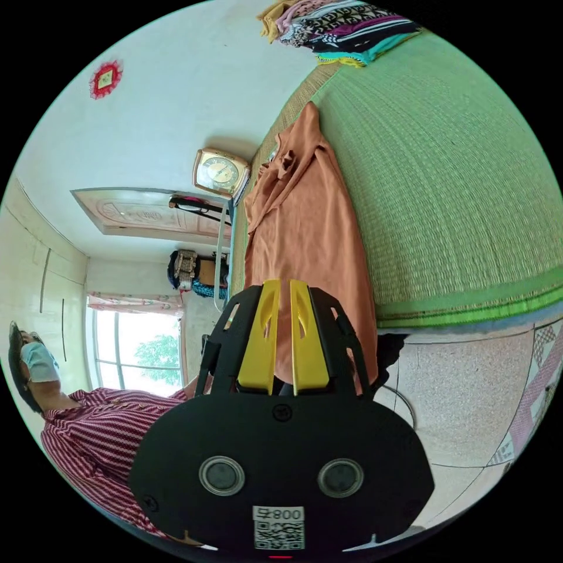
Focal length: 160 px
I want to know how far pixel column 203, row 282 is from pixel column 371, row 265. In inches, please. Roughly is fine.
92 in
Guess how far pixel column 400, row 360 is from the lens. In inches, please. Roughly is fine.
21 in
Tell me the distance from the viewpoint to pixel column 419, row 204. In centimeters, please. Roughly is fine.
13 cm
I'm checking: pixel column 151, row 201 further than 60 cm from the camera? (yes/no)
yes
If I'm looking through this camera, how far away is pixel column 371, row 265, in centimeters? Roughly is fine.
19 cm
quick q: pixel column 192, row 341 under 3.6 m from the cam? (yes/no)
yes
